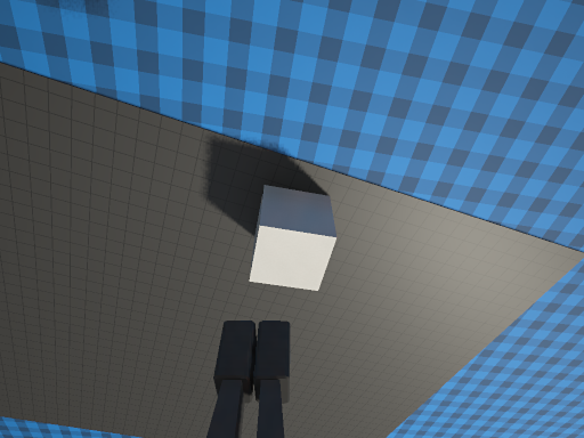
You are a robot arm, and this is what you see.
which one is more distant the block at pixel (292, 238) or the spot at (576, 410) the spot at (576, 410)
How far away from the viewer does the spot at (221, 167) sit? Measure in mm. approx. 196 millimeters
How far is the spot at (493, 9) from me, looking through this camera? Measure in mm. approx. 154 millimeters
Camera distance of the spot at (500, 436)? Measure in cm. approx. 38.2 centimeters
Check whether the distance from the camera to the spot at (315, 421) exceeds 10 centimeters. yes
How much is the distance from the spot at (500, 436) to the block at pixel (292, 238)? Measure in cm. approx. 37.0 centimeters
